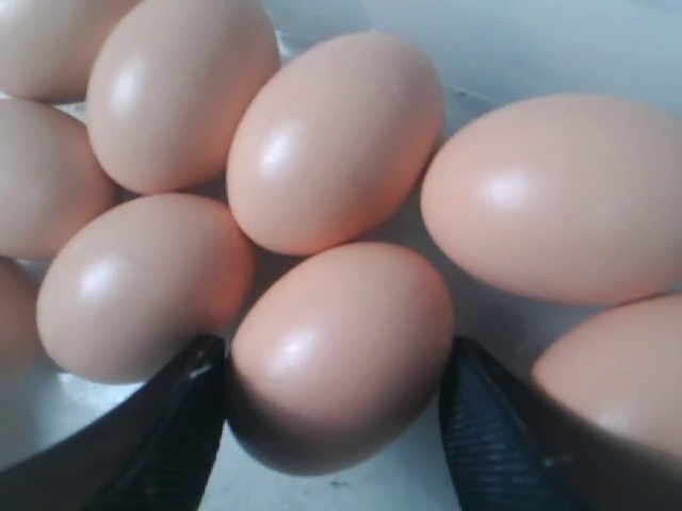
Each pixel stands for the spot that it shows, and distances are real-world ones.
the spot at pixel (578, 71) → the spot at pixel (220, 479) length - 12.8cm
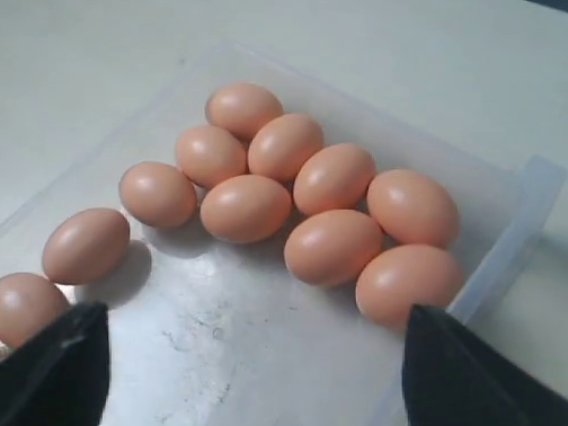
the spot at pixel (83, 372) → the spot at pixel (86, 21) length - 48.7cm
